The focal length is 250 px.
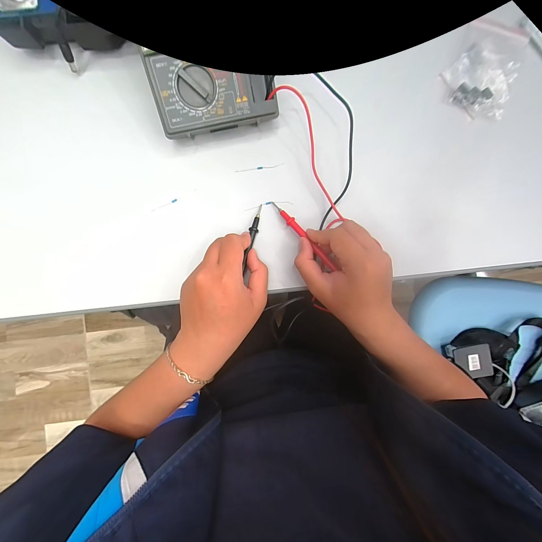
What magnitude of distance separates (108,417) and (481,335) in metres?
0.69

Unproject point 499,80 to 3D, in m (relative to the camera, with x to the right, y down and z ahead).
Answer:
(0.258, -0.215, 0.283)

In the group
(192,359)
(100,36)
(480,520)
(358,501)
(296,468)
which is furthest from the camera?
(100,36)

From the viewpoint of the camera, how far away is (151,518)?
0.14m

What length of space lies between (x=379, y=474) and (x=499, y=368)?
532 millimetres

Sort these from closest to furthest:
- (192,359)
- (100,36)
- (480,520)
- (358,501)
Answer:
(480,520) < (358,501) < (192,359) < (100,36)

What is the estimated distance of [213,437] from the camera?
207 mm

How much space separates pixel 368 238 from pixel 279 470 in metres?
0.21

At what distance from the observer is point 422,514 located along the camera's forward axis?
0.15 meters

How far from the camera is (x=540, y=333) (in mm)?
530

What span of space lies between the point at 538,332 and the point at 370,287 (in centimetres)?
57.7

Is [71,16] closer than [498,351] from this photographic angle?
Yes

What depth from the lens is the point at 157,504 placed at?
15.1 centimetres

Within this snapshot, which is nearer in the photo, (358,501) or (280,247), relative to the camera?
(358,501)

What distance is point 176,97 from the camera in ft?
0.81

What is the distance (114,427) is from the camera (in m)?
0.26

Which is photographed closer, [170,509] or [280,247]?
[170,509]

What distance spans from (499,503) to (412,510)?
4.5 cm

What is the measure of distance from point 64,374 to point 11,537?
0.92 metres

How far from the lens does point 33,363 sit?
869mm

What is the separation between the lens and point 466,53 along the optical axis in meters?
0.29

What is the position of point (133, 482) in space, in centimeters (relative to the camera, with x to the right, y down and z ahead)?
(-9.3, 14.3, 16.9)

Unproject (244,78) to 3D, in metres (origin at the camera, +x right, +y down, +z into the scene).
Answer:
(-0.026, -0.190, 0.247)
